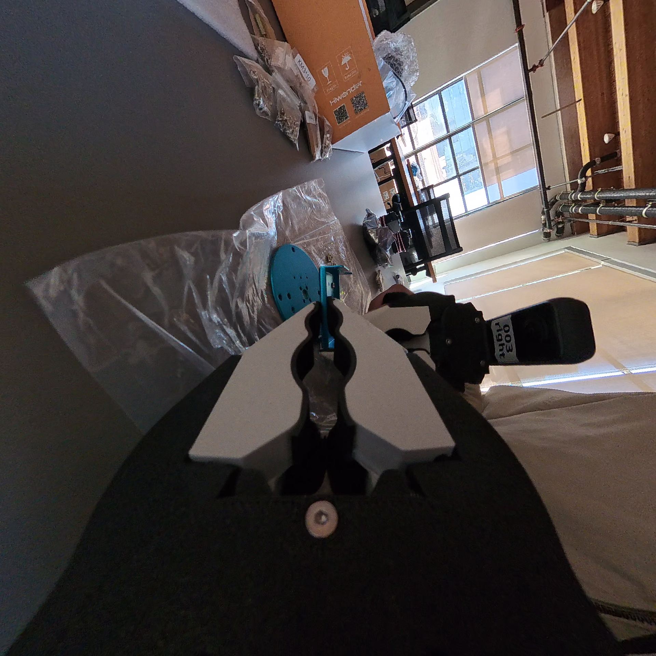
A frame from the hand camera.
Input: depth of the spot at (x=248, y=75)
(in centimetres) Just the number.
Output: 20.8
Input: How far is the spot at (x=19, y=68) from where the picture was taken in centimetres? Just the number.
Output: 8.6
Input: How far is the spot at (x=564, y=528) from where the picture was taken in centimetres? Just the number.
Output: 22.1
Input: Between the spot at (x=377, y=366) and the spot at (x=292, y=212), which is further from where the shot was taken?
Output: spot at (x=292, y=212)
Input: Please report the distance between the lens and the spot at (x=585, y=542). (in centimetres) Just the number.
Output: 21.0
